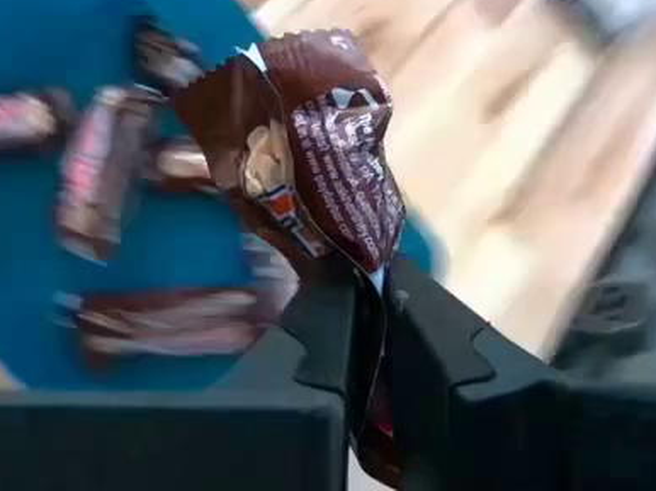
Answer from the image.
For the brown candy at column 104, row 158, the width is 35 mm.
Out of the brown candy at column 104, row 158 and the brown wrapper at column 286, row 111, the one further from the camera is the brown candy.
